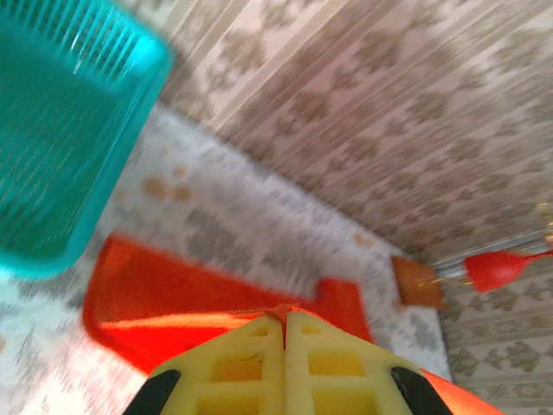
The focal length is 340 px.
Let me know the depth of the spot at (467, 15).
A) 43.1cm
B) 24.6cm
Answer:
A
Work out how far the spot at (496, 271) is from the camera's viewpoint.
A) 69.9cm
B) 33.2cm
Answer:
A
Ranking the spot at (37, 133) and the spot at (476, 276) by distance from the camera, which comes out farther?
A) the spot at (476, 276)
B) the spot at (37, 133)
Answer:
A
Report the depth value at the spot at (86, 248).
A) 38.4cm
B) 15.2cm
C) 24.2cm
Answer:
A
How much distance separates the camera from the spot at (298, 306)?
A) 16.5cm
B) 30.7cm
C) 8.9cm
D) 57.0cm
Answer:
D
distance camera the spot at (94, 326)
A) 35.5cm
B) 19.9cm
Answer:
A
